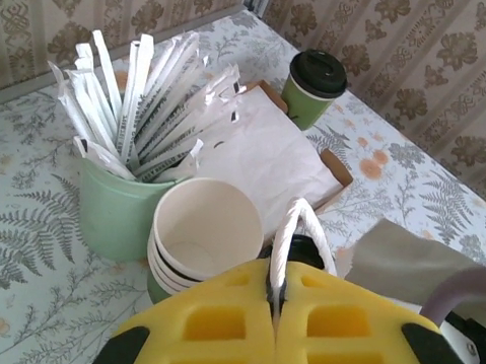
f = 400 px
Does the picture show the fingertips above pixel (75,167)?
no
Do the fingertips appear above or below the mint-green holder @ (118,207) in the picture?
below
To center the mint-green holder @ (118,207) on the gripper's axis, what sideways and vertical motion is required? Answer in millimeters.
left by 131 mm / down by 131 mm
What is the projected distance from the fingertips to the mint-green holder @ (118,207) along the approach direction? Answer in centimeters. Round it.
21 cm
